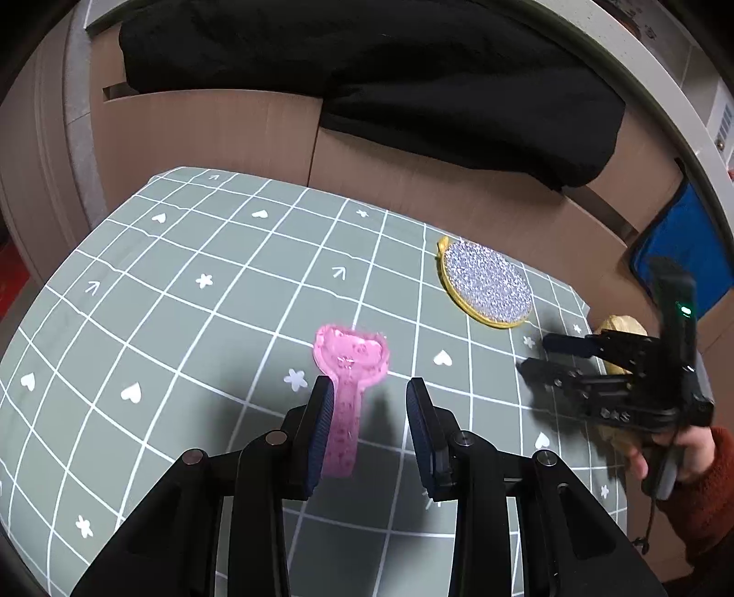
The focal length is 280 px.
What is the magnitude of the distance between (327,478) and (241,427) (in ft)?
0.176

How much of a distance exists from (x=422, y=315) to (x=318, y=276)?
0.088m

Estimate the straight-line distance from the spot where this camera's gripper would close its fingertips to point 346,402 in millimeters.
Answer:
36

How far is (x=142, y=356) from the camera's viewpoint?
0.133 meters

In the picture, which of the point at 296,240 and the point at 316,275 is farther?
the point at 296,240

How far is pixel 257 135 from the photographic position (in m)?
0.279

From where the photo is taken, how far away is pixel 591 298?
34.6cm

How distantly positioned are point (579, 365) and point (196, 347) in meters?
0.349

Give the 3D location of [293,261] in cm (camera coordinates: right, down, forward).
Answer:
(-6.0, -3.9, 22.0)

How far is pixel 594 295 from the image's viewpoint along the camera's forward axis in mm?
340

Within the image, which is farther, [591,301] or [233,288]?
[591,301]

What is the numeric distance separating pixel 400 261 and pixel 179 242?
20.2 cm

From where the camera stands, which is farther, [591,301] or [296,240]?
[591,301]

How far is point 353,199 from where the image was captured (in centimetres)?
32.8

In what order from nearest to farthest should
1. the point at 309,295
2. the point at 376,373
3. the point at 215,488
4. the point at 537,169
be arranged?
the point at 215,488 → the point at 376,373 → the point at 309,295 → the point at 537,169

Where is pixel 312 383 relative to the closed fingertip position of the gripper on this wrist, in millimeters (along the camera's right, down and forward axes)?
(-32, 8, 30)

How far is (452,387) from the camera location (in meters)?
0.185

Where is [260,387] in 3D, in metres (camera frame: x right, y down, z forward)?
(-0.062, 0.044, 0.150)

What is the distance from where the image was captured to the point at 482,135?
8.60 inches

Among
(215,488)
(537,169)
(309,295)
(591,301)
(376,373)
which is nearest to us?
(215,488)

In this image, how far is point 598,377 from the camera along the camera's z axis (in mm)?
144

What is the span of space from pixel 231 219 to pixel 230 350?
14.1 centimetres

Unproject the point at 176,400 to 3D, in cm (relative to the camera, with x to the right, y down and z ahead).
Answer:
(-10.8, 5.1, 12.7)

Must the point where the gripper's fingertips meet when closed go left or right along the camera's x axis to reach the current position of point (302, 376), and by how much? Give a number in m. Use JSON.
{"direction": "left", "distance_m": 0.039}

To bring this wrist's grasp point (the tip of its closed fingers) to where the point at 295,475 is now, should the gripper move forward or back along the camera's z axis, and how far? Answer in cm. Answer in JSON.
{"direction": "back", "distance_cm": 6.5}

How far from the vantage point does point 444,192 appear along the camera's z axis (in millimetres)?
297

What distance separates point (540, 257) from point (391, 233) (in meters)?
0.214
